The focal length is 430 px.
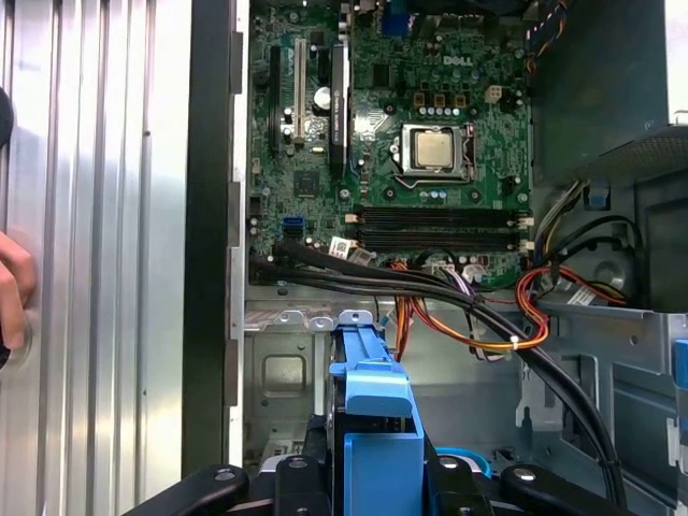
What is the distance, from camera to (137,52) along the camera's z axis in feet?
1.226

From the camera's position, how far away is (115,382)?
36.1 cm

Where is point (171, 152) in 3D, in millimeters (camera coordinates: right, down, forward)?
(-152, -98, 373)

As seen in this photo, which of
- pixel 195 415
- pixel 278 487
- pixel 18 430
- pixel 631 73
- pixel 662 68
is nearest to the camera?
pixel 278 487

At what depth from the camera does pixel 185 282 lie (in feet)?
0.647

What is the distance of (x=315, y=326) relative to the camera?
216mm

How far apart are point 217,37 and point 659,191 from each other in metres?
0.371

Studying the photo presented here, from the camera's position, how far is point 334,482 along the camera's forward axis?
0.358 feet

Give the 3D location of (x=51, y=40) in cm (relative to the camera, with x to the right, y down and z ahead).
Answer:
(-25.7, -19.6, 36.8)

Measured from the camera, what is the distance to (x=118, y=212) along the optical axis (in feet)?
1.205

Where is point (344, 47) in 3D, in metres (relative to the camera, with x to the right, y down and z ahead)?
(0.000, -0.152, 0.298)

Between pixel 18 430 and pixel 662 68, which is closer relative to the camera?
pixel 662 68

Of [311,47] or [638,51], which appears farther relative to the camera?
[311,47]

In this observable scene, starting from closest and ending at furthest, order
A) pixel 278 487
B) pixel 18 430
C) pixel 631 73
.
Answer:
1. pixel 278 487
2. pixel 631 73
3. pixel 18 430

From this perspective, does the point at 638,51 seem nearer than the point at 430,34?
Yes

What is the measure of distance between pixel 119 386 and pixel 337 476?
319mm

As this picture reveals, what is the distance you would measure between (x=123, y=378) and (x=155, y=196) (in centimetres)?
16.0

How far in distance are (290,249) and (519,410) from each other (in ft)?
0.692

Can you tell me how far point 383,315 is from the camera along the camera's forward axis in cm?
31.9

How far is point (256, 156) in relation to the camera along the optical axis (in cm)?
35.6

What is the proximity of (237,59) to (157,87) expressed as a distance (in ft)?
0.679

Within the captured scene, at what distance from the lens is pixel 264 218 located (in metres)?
0.354

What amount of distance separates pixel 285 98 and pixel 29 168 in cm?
22.9
